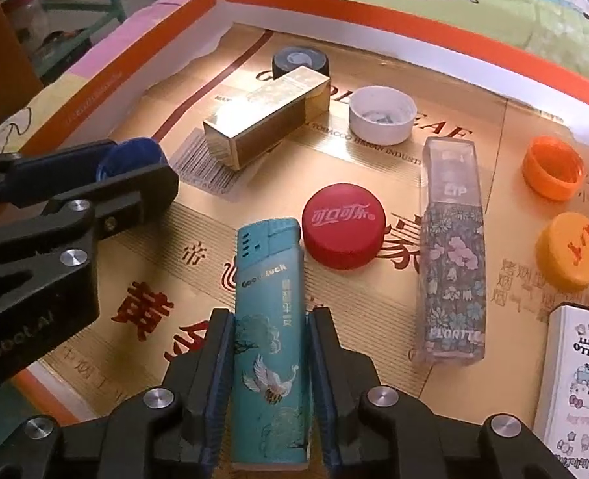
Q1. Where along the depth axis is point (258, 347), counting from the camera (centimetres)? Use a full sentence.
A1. Point (258, 347) has a depth from the camera of 11.7 centimetres.

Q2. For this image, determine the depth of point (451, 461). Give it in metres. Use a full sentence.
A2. Point (451, 461) has a depth from the camera of 0.067 metres.

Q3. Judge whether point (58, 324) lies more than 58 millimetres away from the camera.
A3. yes

